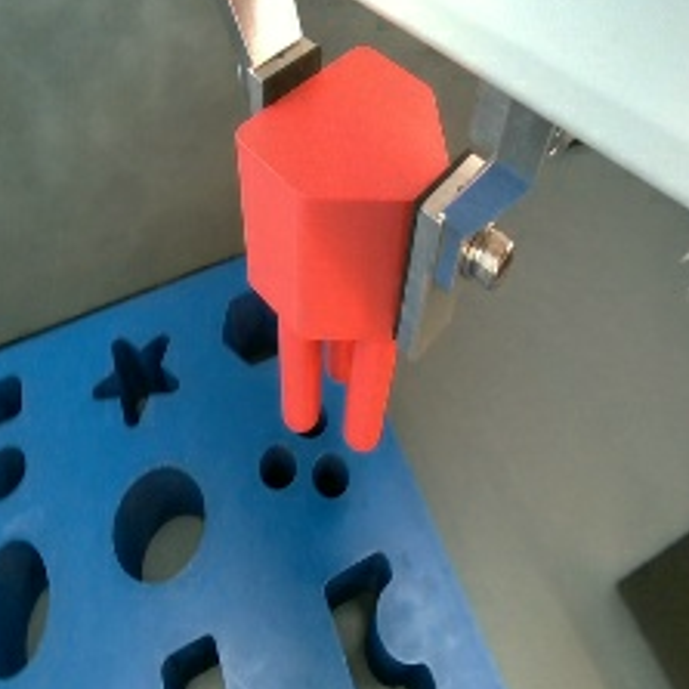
**Say which is more distant from the camera: pixel 557,20 or pixel 38,162. Use a full sentence.**
Comparing how far pixel 557,20 and pixel 38,162 are from the camera, the farther is pixel 38,162.

**For pixel 29,443 and pixel 115,94, which is farther from the camera? Use a full sentence.**
Of the pair pixel 29,443 and pixel 115,94, the one farther out is pixel 115,94.

**Pixel 217,418 — depth? Report lengths in m. Use a full sentence.**
The camera is separated from pixel 217,418 by 0.249 meters.

**Depth of pixel 32,431 from the viewer? Report lengths in m. Use a full sentence.**
Seen from the camera, pixel 32,431 lies at a depth of 0.238 meters.

